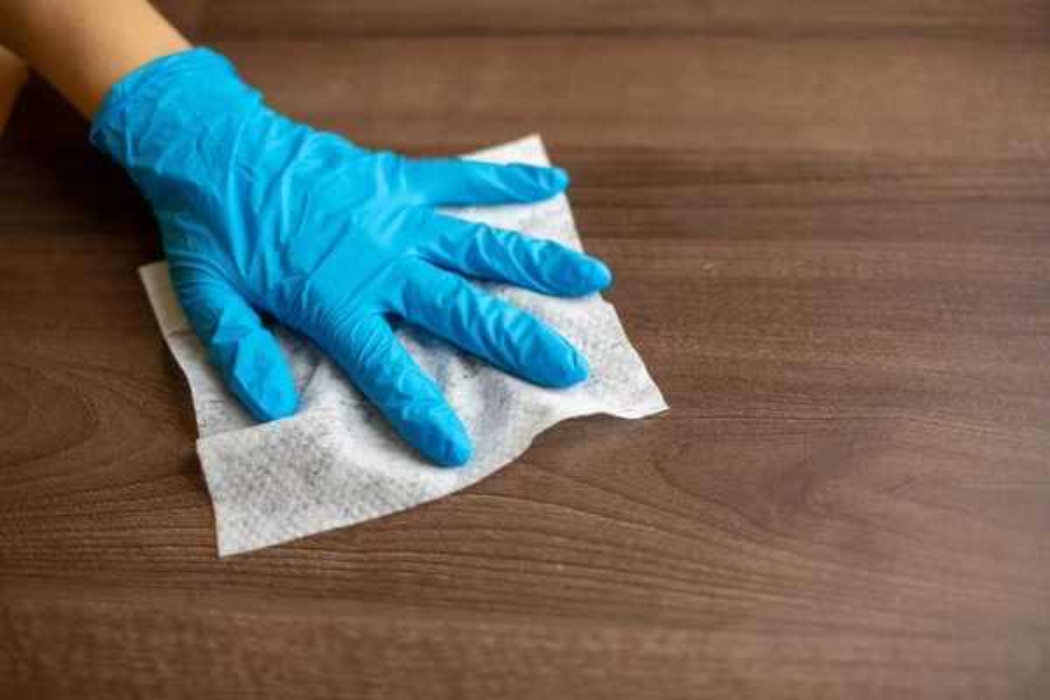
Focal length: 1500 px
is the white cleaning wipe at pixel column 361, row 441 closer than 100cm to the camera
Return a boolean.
true

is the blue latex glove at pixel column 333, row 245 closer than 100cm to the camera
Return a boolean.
true

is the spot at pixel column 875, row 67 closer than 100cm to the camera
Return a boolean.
true

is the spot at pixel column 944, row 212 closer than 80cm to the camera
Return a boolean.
true

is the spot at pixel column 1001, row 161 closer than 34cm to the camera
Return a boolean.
false

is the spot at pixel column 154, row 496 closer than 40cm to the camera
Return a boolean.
false

